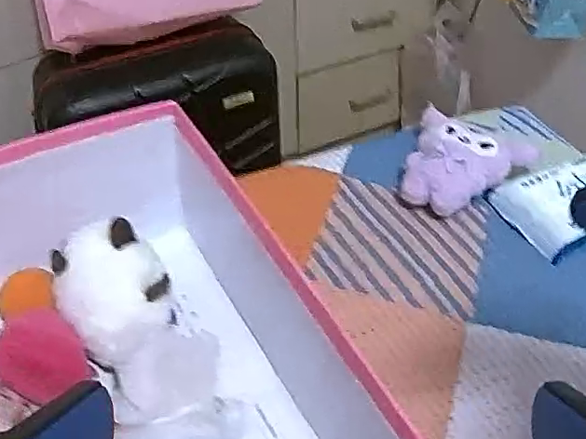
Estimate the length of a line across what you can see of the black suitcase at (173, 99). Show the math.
Actual size ≈ 35.3 cm
Opposite edges: (34, 109), (276, 93)
Size in pixels = sqrt((276 - 34)^2 + (109 - 93)^2) = 243 px
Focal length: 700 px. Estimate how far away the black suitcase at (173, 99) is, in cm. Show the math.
Distance = focal length * actual size / size in pixels = 700 * 35.3 / 243 = 101.7 cm
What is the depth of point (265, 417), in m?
0.380
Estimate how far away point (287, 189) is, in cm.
54.0
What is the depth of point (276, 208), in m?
0.521
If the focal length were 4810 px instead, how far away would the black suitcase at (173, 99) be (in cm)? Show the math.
Distance = focal length * actual size / size in pixels = 4810 * 35.3 / 243 = 698.7 cm
